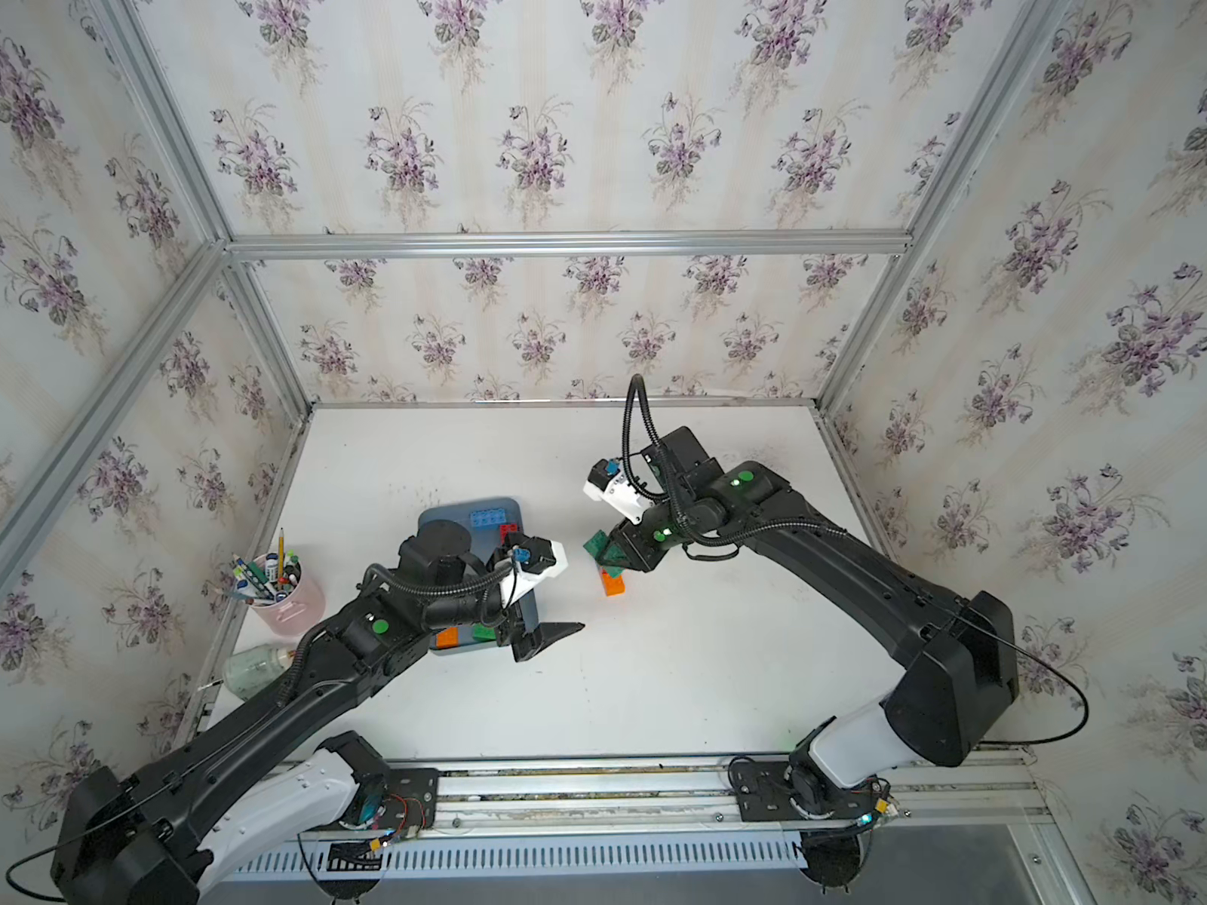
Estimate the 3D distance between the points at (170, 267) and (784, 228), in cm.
102.2
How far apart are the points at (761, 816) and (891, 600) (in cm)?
44.7
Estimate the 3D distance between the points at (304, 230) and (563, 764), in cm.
96.7
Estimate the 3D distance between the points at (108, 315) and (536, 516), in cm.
71.2
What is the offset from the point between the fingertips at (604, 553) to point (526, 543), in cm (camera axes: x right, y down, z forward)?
-10.8, -3.3, -11.9
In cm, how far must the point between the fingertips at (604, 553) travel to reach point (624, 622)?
19.8
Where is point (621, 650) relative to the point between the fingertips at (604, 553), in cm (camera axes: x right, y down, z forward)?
3.6, 17.4, 9.5
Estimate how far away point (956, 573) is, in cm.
90.9
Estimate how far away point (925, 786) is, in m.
0.77
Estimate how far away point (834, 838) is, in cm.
72.3
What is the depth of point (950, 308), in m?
0.93
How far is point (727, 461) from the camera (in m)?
1.14
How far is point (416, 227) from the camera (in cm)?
98.1
